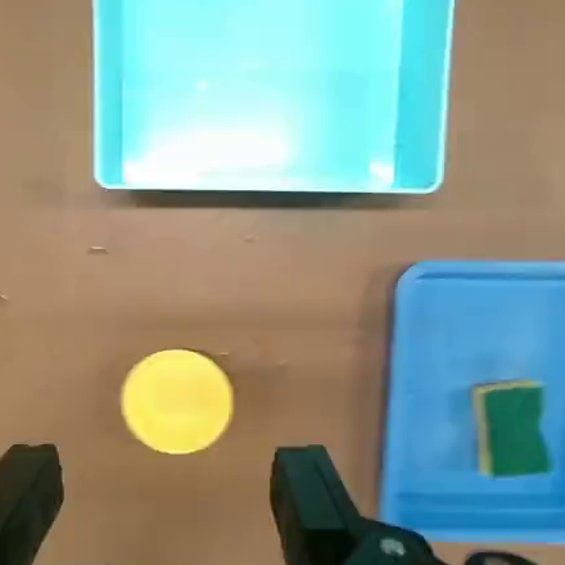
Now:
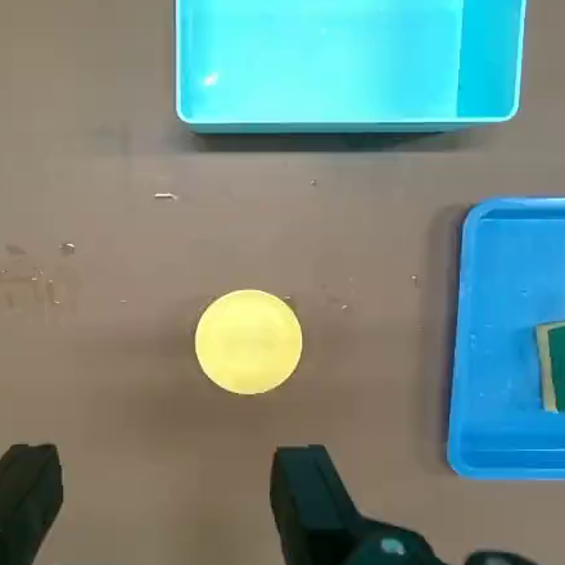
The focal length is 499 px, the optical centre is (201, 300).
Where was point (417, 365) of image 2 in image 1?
[353, 424]
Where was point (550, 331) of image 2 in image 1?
[485, 393]
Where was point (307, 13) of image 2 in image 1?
[241, 73]
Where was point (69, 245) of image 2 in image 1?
[3, 297]
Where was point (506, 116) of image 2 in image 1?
[430, 188]
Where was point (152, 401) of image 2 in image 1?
[85, 454]
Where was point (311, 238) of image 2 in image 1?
[245, 295]
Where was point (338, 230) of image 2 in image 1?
[272, 288]
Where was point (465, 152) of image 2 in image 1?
[400, 213]
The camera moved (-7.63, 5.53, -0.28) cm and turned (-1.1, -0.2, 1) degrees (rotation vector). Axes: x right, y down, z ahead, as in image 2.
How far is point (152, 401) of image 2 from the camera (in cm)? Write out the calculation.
Match in image 1: (85, 454)
Lens distortion: small
Corrected for the turn = (85, 454) rotated by (1.1, 0.2, -1) degrees = (90, 445)
Shift in x = 90 - 152 = -62 px
Pixels from centre = 90 - 201 = -111 px
Depth = (focal length * move right - pixels from centre * move ahead) / shift = (499 * (-7.63) - (-111) * (-0.28)) / (-62) = (-3807.37 - 31.08) / (-62) = -3838.45 / (-62) = 61.9 cm
